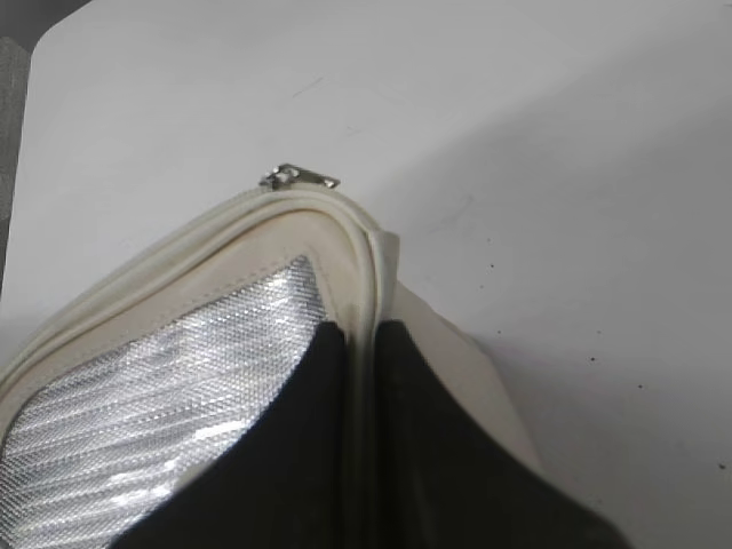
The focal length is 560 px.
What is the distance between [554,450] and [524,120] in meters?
0.173

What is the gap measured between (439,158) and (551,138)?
6.3cm

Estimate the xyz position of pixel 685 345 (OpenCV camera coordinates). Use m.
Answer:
(0.133, 0.039, 0.238)

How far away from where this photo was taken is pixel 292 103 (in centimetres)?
40.2

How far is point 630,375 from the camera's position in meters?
0.242

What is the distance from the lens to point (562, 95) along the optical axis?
309 mm

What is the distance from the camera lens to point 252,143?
40.4cm

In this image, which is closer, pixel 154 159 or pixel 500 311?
pixel 500 311

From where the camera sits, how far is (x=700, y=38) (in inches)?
11.25

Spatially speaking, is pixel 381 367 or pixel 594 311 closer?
pixel 381 367

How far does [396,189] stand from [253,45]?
201mm

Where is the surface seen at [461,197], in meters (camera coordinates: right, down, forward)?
(0.052, -0.031, 0.312)

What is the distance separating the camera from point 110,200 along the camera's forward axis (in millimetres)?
451

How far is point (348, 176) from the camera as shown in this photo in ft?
1.160

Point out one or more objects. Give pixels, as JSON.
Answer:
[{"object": "zipper", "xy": [300, 176]}]

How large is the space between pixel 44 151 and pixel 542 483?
57.1cm

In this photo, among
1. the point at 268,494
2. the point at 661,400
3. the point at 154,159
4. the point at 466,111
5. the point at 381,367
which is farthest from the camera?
the point at 154,159

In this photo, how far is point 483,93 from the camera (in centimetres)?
33.2
